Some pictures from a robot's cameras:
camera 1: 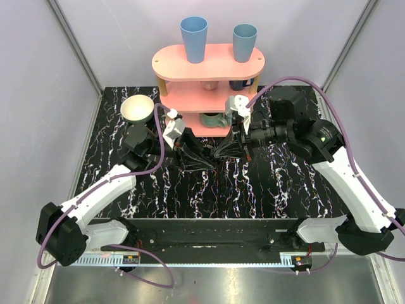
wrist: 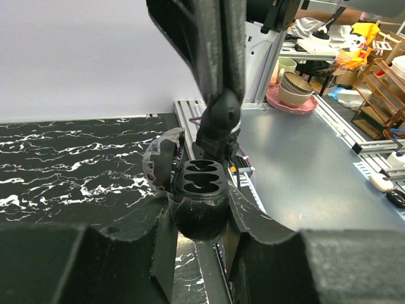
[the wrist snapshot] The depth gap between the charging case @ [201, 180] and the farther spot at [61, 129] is 54 cm.
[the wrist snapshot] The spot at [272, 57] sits 77 cm from the camera.
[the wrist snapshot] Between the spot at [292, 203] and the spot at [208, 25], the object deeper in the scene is the spot at [292, 203].
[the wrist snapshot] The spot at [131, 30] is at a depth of 64 cm.
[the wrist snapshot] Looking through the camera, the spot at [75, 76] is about 68 cm away.
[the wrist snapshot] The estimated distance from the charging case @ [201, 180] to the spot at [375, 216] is 64 cm.
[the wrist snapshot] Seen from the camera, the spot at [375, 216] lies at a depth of 58 cm.
